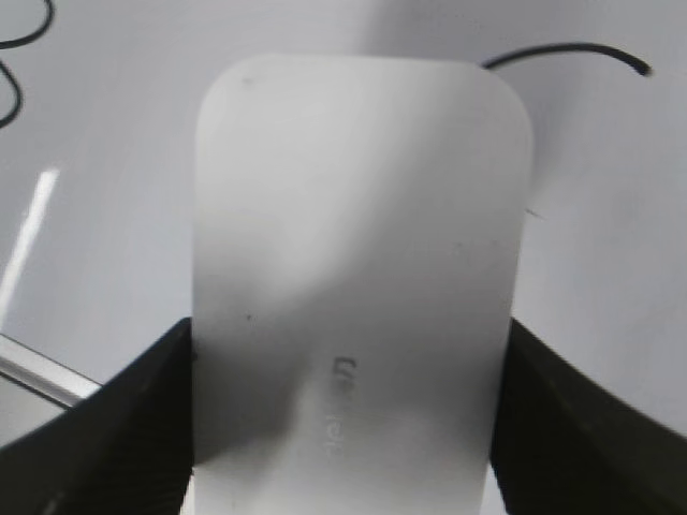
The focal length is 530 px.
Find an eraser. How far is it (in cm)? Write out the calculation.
Pixel: (360, 269)
Edges: (194, 284), (514, 289)
Span in the image = sqrt((514 - 194)**2 + (289 - 284)**2) = 320 px
Actual span ~ 6.0 cm
Distance from the camera = focal length * actual span / span in the image = 530 * 6.0 / 320 = 9.9 cm
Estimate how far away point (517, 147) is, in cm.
9.4
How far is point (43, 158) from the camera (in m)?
0.255
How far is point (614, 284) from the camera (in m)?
0.232
